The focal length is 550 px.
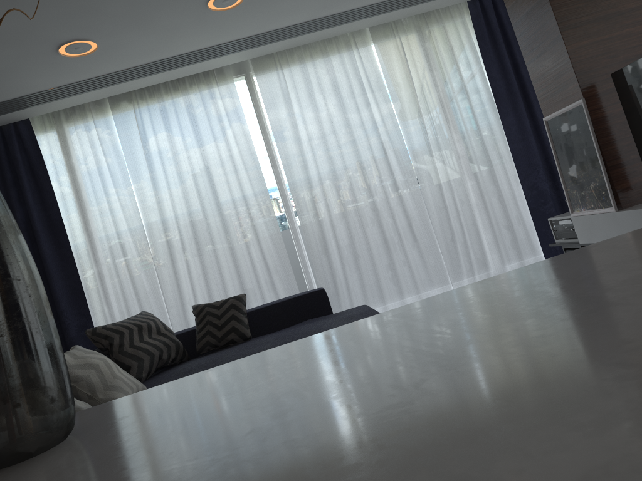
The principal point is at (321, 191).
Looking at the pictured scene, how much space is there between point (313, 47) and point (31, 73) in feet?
7.61

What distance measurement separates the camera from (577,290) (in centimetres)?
48

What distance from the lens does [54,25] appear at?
3.33 m

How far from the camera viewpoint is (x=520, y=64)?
5.09 metres

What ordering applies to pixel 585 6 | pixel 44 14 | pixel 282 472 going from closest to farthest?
pixel 282 472 → pixel 44 14 → pixel 585 6

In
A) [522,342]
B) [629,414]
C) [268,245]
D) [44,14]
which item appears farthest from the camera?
[268,245]

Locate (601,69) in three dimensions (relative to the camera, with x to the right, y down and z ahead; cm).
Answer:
(171, -74, 337)

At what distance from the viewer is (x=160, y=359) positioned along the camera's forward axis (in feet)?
12.2

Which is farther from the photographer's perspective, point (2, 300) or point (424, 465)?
point (2, 300)

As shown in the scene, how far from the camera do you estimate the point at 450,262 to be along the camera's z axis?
16.0ft

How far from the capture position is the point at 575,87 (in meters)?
3.39

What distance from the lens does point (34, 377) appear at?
496 cm

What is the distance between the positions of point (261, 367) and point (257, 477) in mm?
279

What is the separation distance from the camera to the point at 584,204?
11.8 ft

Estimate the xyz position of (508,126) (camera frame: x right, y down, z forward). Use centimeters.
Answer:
(171, -59, 504)

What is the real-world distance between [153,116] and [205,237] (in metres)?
1.16

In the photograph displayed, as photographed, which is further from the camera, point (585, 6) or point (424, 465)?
point (585, 6)

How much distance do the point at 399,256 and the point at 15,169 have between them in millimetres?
3378

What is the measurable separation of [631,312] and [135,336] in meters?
3.74

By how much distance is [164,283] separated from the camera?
4.72 metres

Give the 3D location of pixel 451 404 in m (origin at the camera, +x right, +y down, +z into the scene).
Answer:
(0.07, 0.12, 0.30)

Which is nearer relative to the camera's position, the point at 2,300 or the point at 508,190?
the point at 508,190

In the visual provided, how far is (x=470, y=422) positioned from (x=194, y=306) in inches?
159
